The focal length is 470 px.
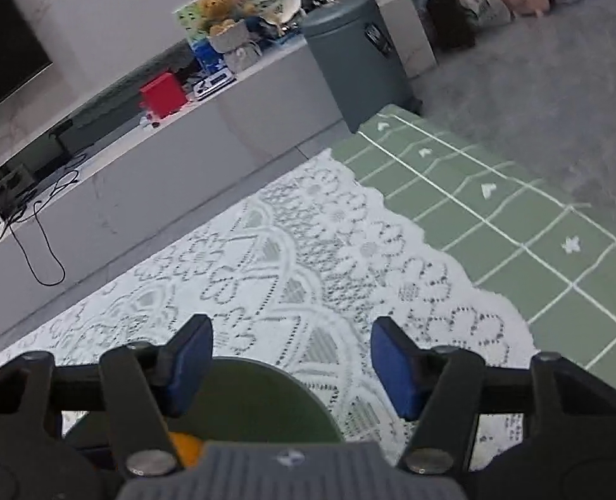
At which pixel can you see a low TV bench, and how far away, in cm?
(109,199), 150.5 cm

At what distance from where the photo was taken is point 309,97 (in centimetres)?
154.6

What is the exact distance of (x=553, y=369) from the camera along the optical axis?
0.084 m

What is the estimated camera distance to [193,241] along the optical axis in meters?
0.527

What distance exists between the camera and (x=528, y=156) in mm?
1051

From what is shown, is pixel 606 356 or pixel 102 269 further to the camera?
pixel 102 269

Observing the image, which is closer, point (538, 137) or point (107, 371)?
point (107, 371)

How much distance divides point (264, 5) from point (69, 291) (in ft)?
4.133

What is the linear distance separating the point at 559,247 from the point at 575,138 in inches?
35.62

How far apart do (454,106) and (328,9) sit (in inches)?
19.07

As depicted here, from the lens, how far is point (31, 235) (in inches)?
57.84

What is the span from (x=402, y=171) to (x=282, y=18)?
4.403 feet

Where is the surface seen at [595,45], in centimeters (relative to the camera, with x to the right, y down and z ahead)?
(96.5, -65.3, 125.7)

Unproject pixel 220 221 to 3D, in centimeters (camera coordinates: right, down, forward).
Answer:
(-10.1, -3.3, 53.9)

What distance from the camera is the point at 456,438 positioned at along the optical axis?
0.066 metres

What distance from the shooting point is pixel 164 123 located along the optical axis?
1475 millimetres

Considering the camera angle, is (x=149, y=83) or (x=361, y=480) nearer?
(x=361, y=480)

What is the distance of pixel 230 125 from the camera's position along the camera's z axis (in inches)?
59.85
